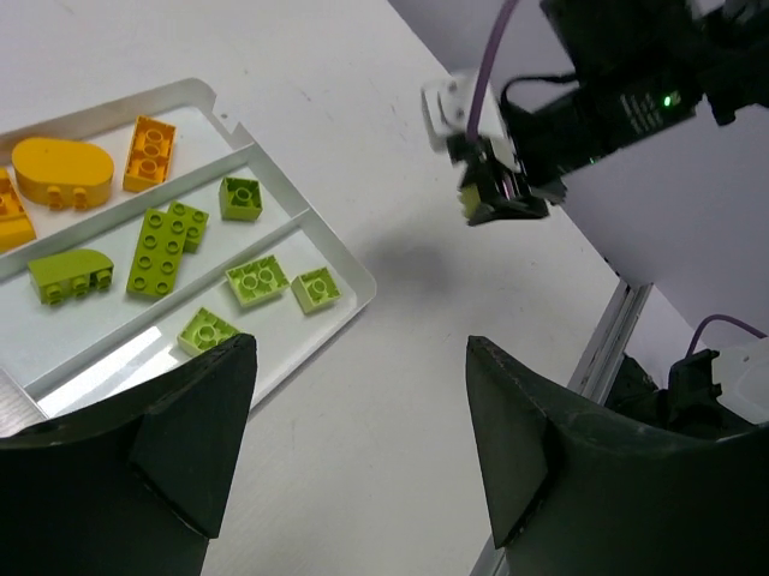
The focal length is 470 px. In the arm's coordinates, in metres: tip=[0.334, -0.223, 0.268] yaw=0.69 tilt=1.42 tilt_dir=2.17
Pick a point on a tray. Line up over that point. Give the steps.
Tray: pixel (350, 294)
Where the gripper would land: (197, 461)
Gap right in the picture ≈ 0.114 m
Gap up in the picture ≈ 0.166 m
Picture right, in the arm's axes = (cos(yaw), sin(yaw)) = (cos(0.69), sin(0.69)) = (0.771, 0.637)
Picture up, in the arm's axes = (-sin(yaw), cos(yaw)) = (-0.637, 0.771)
Move = gap right * picture right + gap up * picture up = 0.114 * (0.771, 0.637) + 0.166 * (-0.637, 0.771) = (-0.018, 0.201) m
New position = tip + move = (0.334, -0.223) + (-0.018, 0.201) = (0.316, -0.022) m
Length of the move = sqrt((-0.018)^2 + 0.201^2) = 0.202 m
Lined up already (within 0.02 m)? 0.202 >= 0.02, so no
